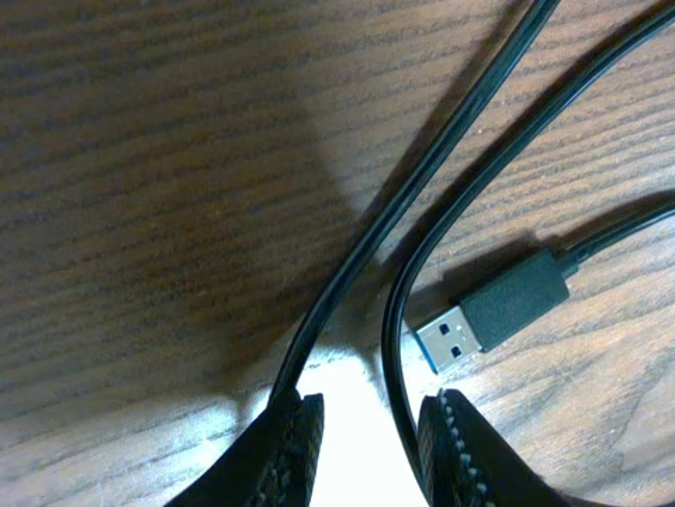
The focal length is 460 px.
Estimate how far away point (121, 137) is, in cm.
8.3
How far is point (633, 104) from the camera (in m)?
0.117
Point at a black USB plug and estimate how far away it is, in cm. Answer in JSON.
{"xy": [526, 290], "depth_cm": 11.2}
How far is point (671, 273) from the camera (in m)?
0.137
